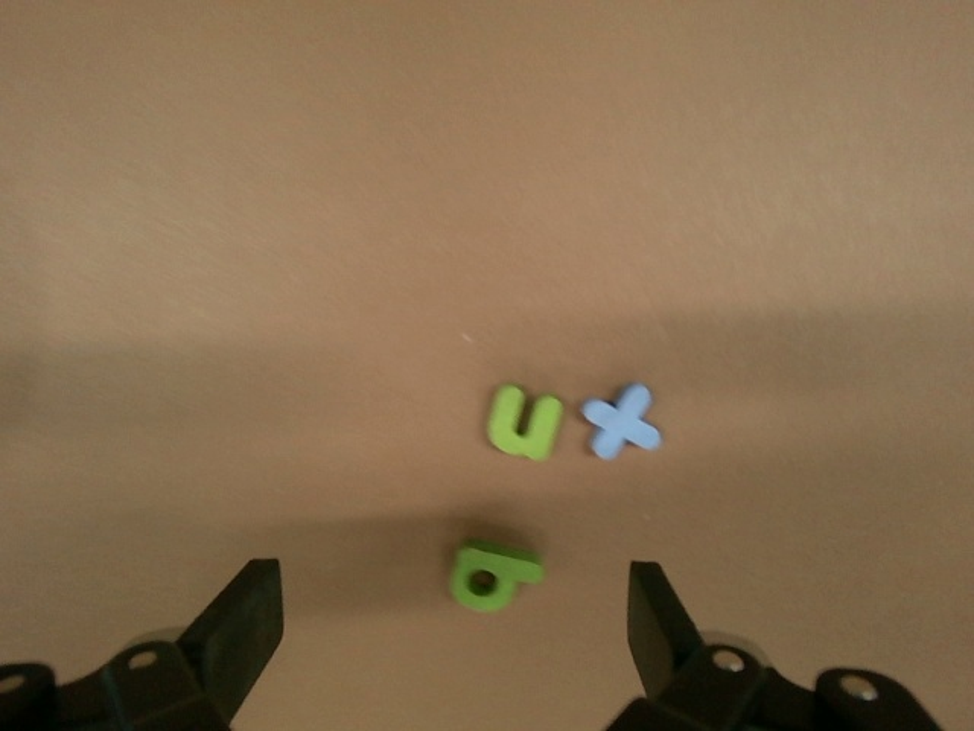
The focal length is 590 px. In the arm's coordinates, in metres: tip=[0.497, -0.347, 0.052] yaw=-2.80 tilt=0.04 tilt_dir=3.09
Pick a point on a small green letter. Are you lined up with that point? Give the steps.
Small green letter: at (533, 442)
Going straight down, the gripper lands at: (458, 520)
Offset right in the picture ≈ 0.027 m
Offset up in the picture ≈ 0.031 m
Picture right, in the arm's axes = (cos(yaw), sin(yaw)) = (cos(-2.80), sin(-2.80)) = (-0.942, -0.335)
Picture up, in the arm's axes = (-sin(yaw), cos(yaw)) = (0.335, -0.942)
Move = offset right × picture right + offset up × picture up = 0.027 × (-0.942, -0.335) + 0.031 × (0.335, -0.942) = (-0.015, -0.038) m
New position = tip + move = (0.497, -0.347) + (-0.015, -0.038) = (0.482, -0.385) m
Length of the move = √((-0.015)² + (-0.038)²) = 0.041 m
Lined up (within 0.02 m)? 0.041 ≥ 0.02, so no
